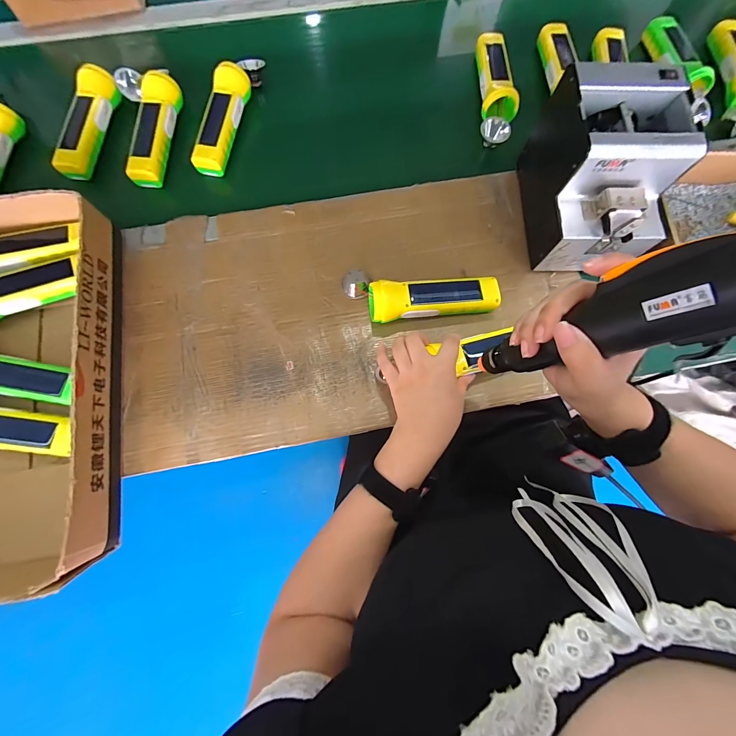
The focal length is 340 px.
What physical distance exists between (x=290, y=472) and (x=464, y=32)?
126.2cm

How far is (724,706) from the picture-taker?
0.146m

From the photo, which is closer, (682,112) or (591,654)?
(591,654)

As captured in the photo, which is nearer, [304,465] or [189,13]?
[189,13]

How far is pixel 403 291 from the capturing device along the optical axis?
16.25 inches

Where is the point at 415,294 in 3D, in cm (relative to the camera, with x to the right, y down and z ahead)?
(5.9, -9.3, 41.9)

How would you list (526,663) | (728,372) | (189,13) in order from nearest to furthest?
1. (526,663)
2. (189,13)
3. (728,372)

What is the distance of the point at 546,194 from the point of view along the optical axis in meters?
0.413

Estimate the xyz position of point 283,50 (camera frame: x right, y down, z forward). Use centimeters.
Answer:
(-15.7, -58.5, 61.5)

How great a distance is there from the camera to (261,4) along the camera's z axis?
575 millimetres

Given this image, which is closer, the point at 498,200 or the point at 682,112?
the point at 682,112

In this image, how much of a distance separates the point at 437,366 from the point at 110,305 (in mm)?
404

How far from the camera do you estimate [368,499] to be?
13.16 inches

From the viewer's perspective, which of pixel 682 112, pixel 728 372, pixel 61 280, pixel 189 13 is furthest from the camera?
pixel 728 372

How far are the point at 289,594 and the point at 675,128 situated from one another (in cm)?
64.4

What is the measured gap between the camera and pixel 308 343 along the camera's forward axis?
17.19 inches

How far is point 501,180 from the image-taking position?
503 mm

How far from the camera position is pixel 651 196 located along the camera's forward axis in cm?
40.4

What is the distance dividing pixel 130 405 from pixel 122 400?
0.038ft

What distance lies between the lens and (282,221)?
0.479 metres

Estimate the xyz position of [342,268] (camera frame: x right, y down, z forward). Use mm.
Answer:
(-36, -138, 465)

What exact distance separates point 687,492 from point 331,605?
1.109ft

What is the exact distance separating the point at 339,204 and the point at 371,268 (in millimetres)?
108
